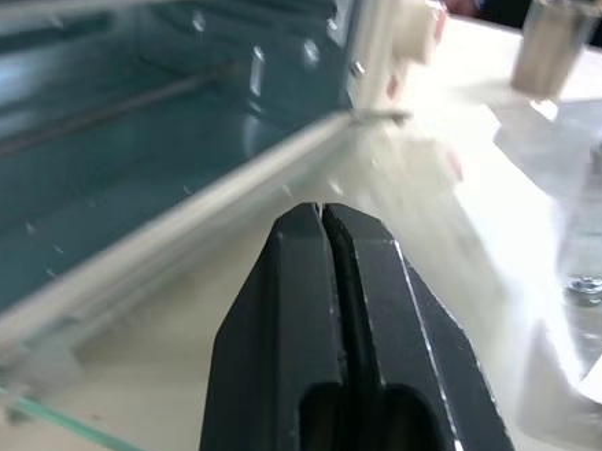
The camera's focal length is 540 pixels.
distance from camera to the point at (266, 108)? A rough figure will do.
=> 0.38 metres
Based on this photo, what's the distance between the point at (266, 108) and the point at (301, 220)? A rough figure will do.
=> 0.31 metres
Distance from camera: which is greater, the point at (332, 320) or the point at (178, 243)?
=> the point at (178, 243)
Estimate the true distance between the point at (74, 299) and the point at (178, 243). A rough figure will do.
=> 0.05 metres
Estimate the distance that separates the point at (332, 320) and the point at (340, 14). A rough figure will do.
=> 0.30 metres
